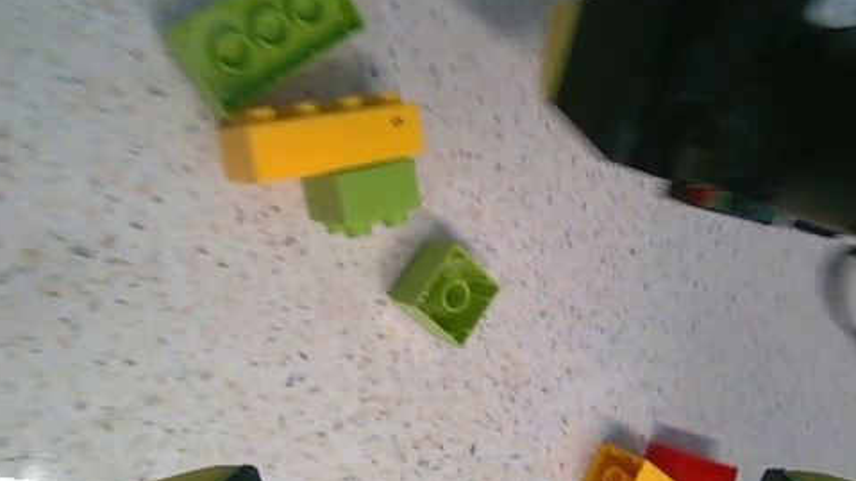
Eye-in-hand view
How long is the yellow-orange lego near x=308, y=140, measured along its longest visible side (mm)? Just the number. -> 68
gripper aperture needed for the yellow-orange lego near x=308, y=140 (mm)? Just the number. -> 25
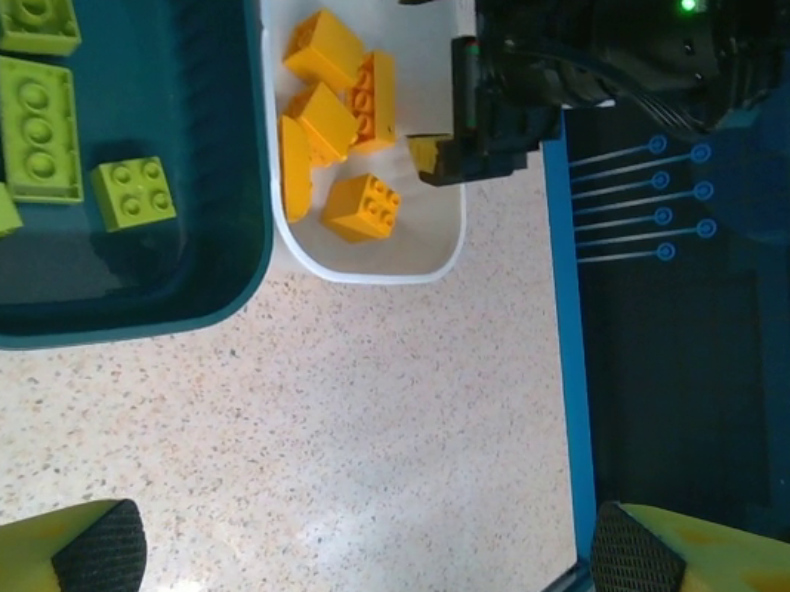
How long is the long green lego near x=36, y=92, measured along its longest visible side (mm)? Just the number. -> 65
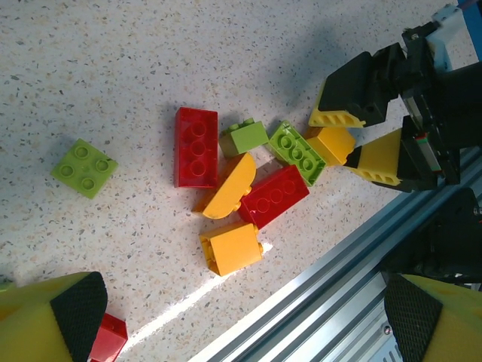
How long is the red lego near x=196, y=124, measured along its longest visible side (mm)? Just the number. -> 63
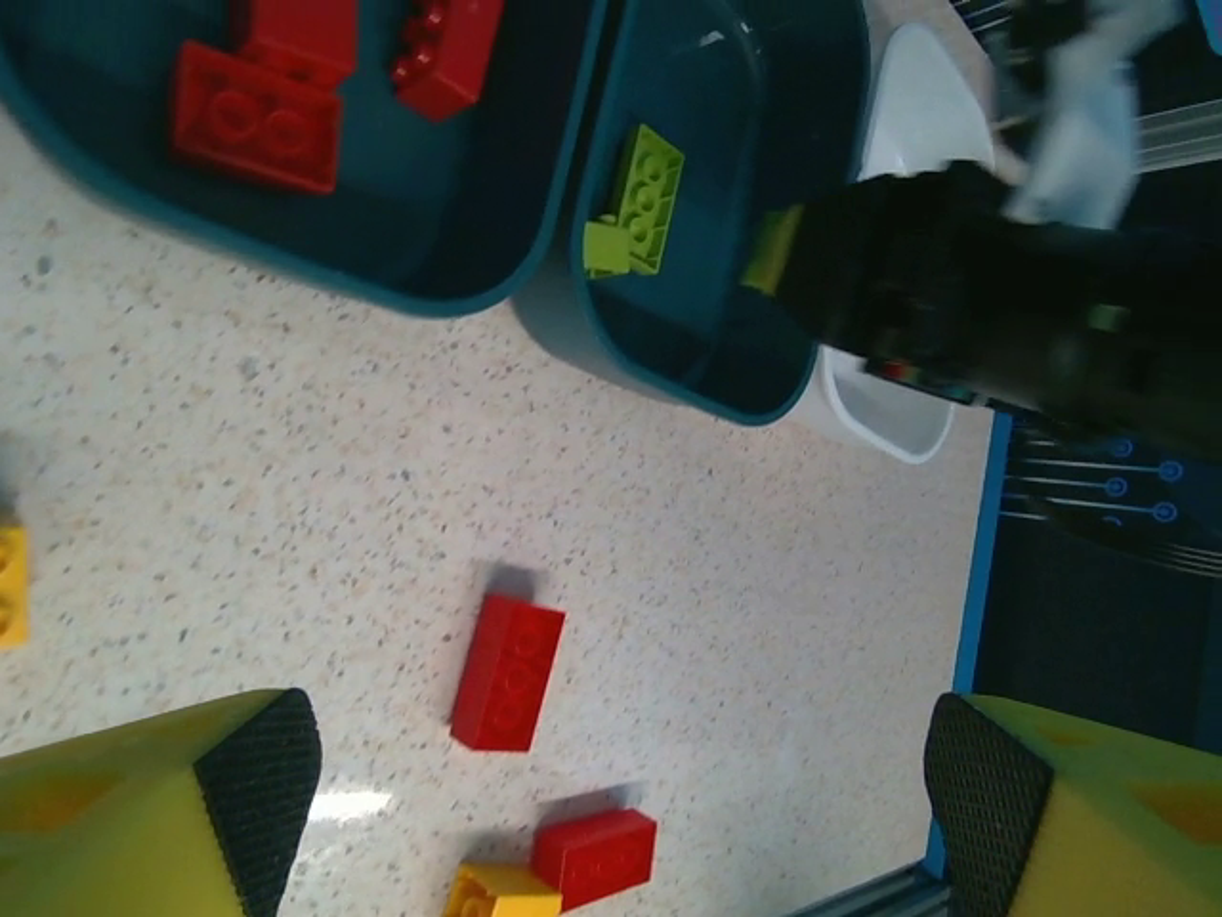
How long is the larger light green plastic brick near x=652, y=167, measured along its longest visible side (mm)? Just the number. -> 65
